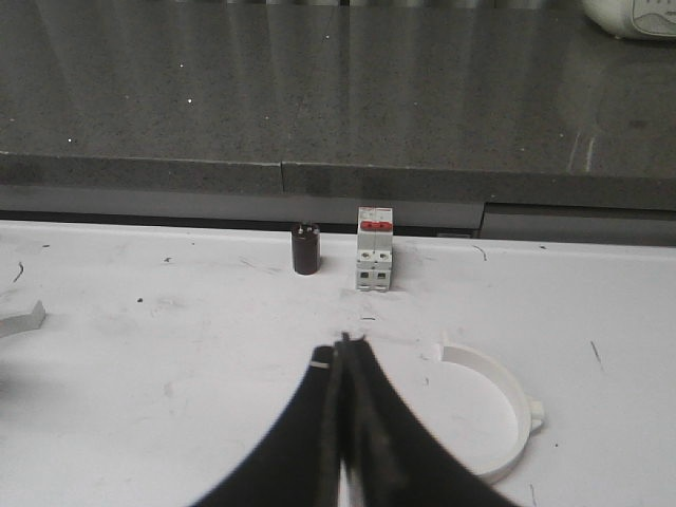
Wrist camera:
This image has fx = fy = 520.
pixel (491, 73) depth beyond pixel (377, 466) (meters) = 0.694
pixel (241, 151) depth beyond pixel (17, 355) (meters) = 0.103
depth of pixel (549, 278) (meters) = 0.558
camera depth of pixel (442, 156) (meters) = 0.568
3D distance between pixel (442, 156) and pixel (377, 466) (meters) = 0.525
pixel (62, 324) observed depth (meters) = 0.508
